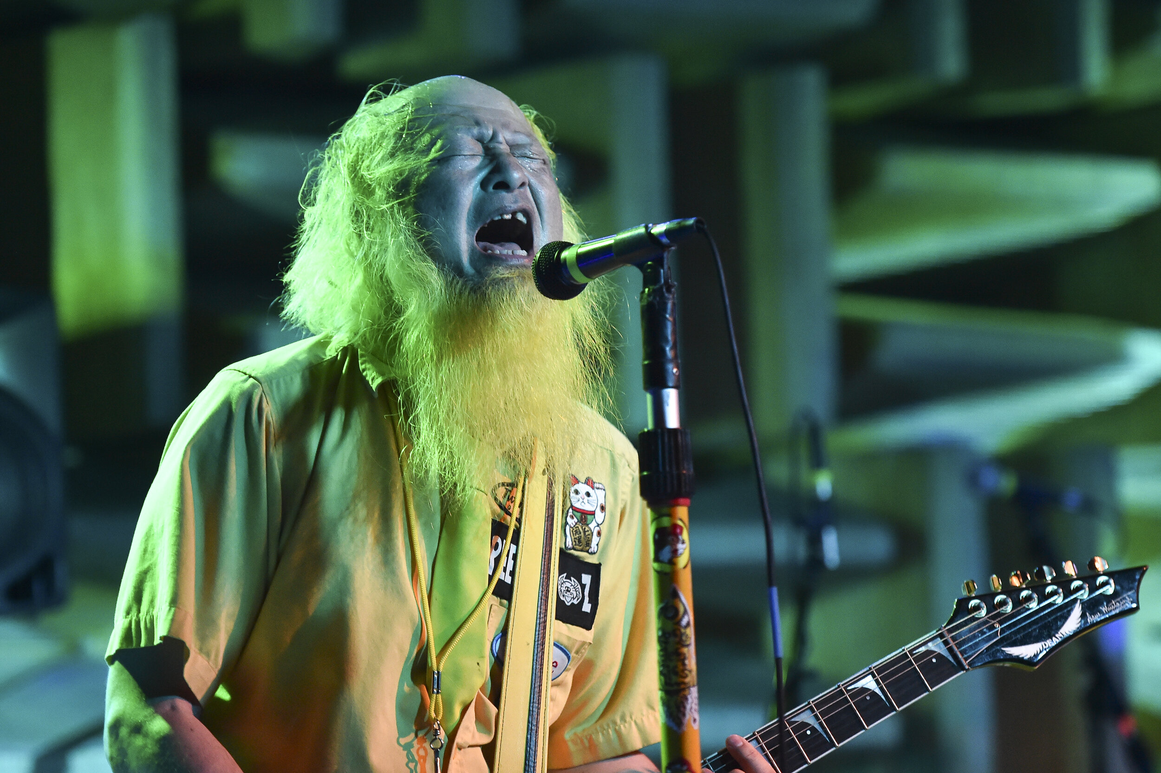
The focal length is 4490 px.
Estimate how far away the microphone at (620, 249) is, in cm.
390.4
